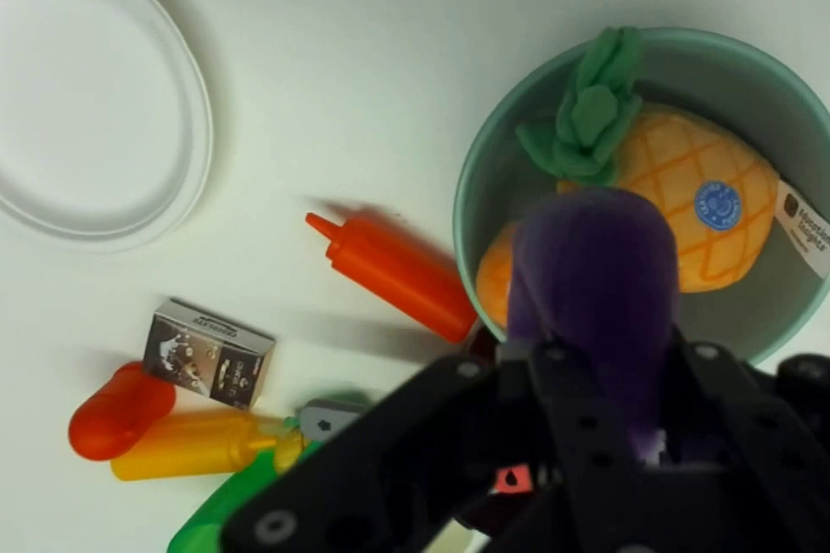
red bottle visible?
Yes.
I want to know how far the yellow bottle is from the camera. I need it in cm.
41.0 centimetres.
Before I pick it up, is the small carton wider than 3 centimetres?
Yes.
